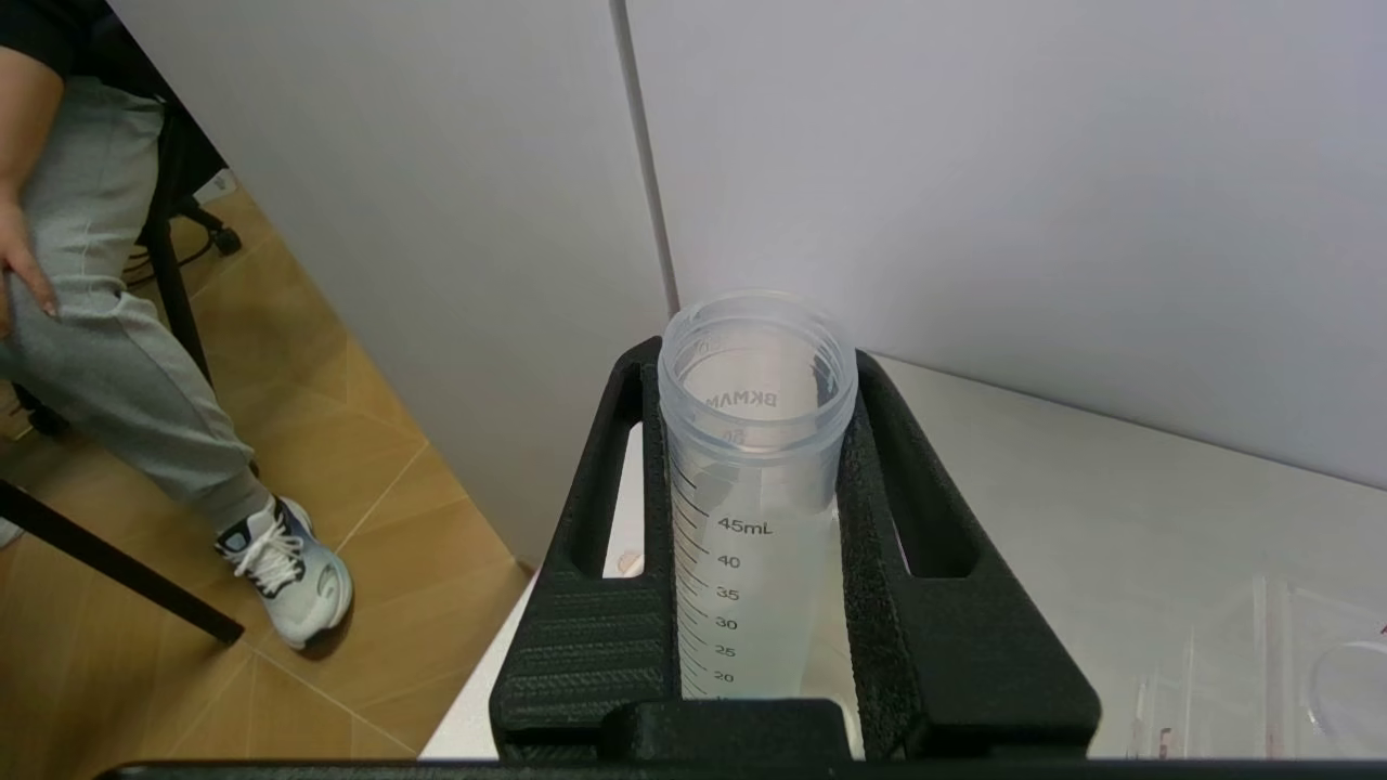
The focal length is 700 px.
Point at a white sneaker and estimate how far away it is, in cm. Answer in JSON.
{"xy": [290, 567], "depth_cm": 112.4}
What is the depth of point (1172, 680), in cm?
21.1
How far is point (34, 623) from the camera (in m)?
1.242
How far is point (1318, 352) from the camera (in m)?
0.224
